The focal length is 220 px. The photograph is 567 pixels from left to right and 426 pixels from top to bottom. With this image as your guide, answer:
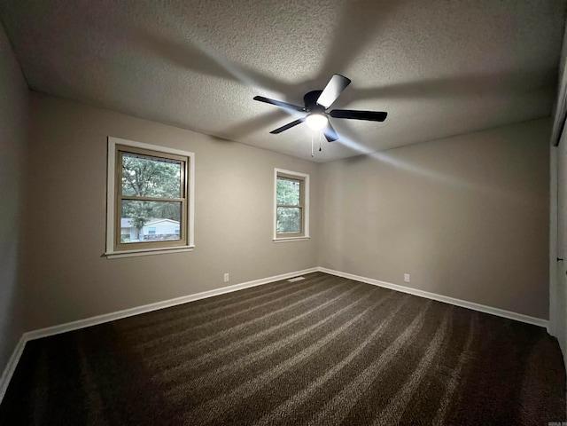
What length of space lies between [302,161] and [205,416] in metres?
4.27

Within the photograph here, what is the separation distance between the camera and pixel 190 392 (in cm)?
160

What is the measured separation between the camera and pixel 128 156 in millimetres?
2889

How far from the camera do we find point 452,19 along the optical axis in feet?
4.60

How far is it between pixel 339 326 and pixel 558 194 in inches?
104

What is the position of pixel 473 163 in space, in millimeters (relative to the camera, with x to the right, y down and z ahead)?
(2660, -688, 3148)

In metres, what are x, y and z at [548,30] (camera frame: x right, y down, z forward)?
(1.72, -1.18, 1.46)

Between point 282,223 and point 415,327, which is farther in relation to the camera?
point 282,223

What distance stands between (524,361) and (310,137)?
337cm

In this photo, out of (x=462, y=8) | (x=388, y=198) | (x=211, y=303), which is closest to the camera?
(x=462, y=8)

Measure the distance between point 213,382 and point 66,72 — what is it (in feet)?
9.46

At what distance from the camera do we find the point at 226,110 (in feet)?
8.72

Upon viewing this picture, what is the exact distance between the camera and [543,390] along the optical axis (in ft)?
5.41

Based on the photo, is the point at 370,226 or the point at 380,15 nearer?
the point at 380,15

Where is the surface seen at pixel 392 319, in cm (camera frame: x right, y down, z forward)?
(135, 131, 277)

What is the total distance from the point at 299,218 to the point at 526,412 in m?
3.93

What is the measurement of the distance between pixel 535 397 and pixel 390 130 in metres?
2.95

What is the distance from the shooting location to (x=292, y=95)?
228 centimetres

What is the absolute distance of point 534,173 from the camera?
273 centimetres

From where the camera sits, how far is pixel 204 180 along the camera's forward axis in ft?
11.3

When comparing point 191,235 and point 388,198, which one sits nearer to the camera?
point 191,235

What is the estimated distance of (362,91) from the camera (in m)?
2.20

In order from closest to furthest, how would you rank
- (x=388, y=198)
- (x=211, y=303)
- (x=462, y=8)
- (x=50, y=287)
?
(x=462, y=8) < (x=50, y=287) < (x=211, y=303) < (x=388, y=198)
